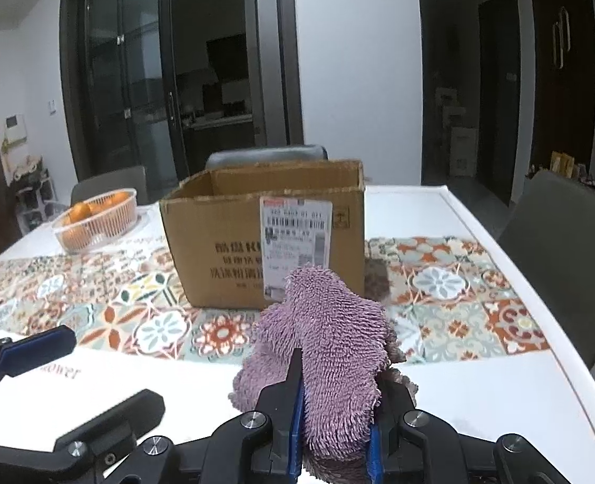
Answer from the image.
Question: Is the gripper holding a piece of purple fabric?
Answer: Yes, a fuzzy purple cloth is held between the gripper's jaws.

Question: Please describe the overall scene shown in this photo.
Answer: The photo shows an indoor room with a white table covered in part by a colourful patterned tile-style design. A brown cardboard box with a white label stands on the table, with a basket of round orange items to its left and the gripper with a cloth in the foreground. Dark chairs surround the table, and dark-framed doors and pale walls are visible behind it.

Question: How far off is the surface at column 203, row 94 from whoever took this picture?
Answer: 357 centimetres

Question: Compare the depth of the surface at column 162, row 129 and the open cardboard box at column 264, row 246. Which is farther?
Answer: the surface at column 162, row 129

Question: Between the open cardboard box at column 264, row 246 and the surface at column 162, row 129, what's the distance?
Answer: 174 centimetres

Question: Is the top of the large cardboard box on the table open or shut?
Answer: Open

